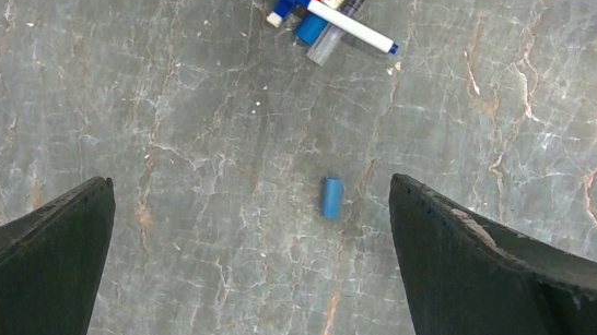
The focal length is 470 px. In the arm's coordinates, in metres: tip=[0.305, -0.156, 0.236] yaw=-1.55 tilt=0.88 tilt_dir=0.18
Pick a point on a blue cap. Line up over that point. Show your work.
Blue cap: at (334, 183)
Where the gripper would land: (306, 143)
Offset right in the picture ≈ 0.021 m
Offset up in the picture ≈ -0.029 m
Picture right, in the arm's axes = (cos(yaw), sin(yaw)) = (cos(-1.55), sin(-1.55)) = (0.021, -1.000)
Picture up, in the arm's axes = (-sin(yaw), cos(yaw)) = (1.000, 0.021)
Move = offset right × picture right + offset up × picture up = 0.021 × (0.021, -1.000) + (-0.029) × (1.000, 0.021) = (-0.029, -0.022) m
Goal = tip + move = (0.305, -0.156) + (-0.029, -0.022) = (0.276, -0.178) m
Distance to move = √((-0.029)² + (-0.022)²) = 0.036 m
Lined up already (within 0.02 m)? 0.036 ≥ 0.02, so no
